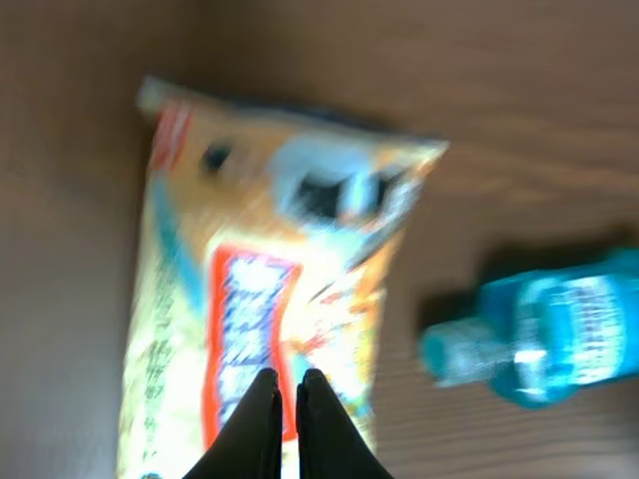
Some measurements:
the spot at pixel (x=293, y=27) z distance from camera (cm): 21.7
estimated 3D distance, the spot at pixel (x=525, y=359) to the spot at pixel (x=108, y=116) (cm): 23.8
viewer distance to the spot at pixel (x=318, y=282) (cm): 18.6
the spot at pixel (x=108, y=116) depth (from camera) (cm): 18.8
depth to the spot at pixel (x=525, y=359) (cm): 23.2
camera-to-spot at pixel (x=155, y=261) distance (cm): 16.2
